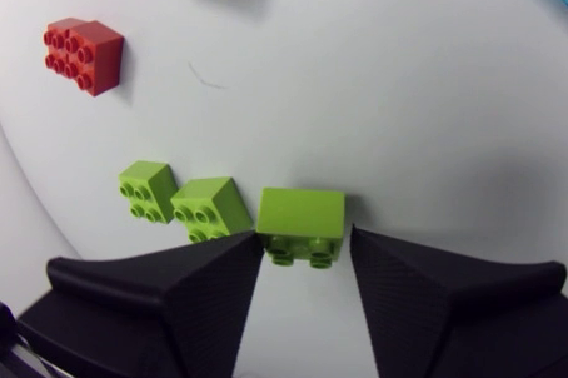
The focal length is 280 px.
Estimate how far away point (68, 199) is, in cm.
27.1
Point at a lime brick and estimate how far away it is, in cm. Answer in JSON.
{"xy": [147, 179], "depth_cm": 13.8}
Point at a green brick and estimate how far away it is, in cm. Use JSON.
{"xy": [302, 213], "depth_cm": 10.2}
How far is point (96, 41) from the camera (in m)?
0.103
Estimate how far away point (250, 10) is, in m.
0.092
